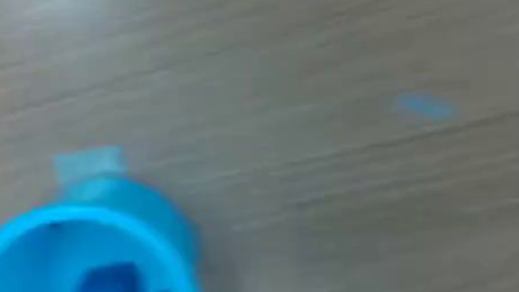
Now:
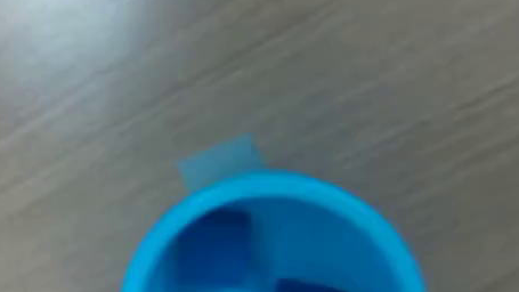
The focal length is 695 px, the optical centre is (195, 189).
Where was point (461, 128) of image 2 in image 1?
[293, 180]
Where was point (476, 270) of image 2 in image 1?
out of view
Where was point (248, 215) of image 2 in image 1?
hidden
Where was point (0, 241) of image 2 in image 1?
out of view
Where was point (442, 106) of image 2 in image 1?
[281, 159]
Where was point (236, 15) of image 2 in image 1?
[129, 46]
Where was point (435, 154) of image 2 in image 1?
[268, 196]
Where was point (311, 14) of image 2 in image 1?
[191, 61]
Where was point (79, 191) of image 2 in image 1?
out of view
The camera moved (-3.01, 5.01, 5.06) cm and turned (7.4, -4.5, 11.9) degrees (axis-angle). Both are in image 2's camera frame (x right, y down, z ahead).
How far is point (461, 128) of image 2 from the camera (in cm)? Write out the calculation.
Same point in image 1: (293, 180)
Lens distortion: small
Corrected for the turn = (293, 180) rotated by (-7.4, 4.5, -11.9) degrees = (355, 244)
Disparity in y = 244 - 128 = 116 px
Pixels from centre = 244 - 189 = 55 px
Depth = (focal length × move down - pixels from centre × move ahead) / disparity = (695 × 5.01 - 55 × 5.06) / 116 = (3481.95 - 278.3) / 116 = 3203.65 / 116 = 27.6 cm
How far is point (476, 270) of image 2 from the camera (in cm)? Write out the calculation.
Same point in image 1: out of view, so can't triangulate
Depth by eye ≈ 29.1 cm
